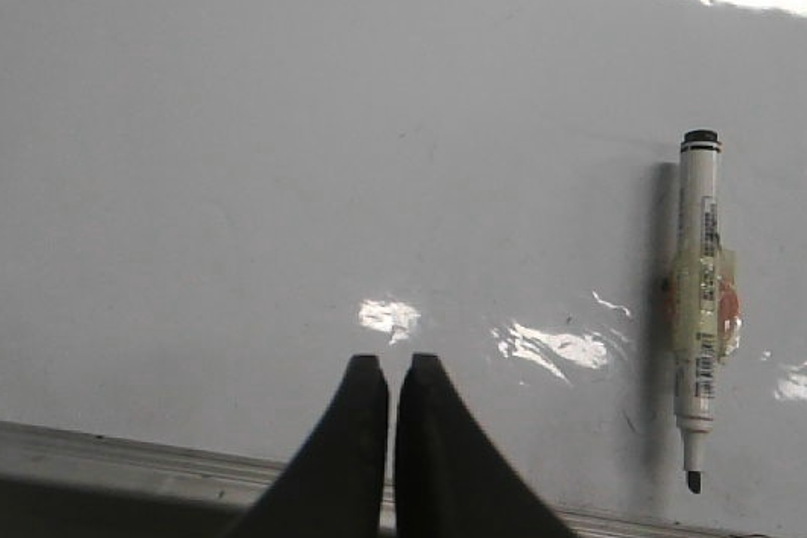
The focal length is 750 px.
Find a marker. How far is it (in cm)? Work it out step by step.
Pixel: (705, 313)
Edges: (701, 131), (708, 432)
Size in the image = √((708 − 701)² + (432 − 131)²) = 301 px
Actual size ≈ 11.6 cm
Depth = focal length × actual size / size in the image = 750 × 11.6 / 301 = 28.9 cm
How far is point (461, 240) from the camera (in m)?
0.309
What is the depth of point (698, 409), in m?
0.277
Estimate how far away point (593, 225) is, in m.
0.316
